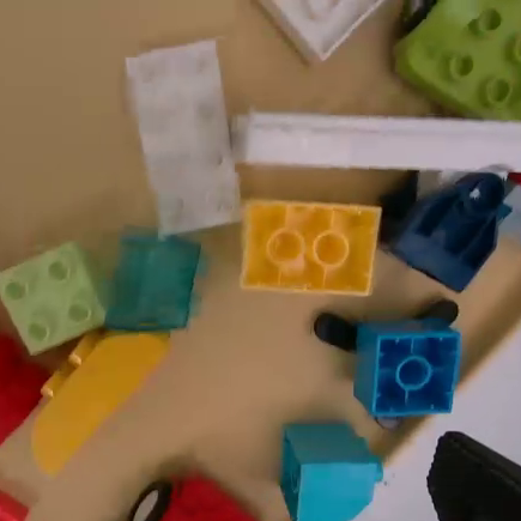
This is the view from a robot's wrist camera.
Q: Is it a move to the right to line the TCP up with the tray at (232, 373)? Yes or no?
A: yes
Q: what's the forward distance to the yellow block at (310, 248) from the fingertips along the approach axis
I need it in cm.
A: roughly 8.6 centimetres
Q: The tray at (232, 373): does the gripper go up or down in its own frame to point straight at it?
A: down
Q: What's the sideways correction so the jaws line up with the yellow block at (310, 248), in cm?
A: 3.6 centimetres right
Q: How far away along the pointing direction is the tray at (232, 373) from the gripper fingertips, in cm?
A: roughly 9.6 centimetres
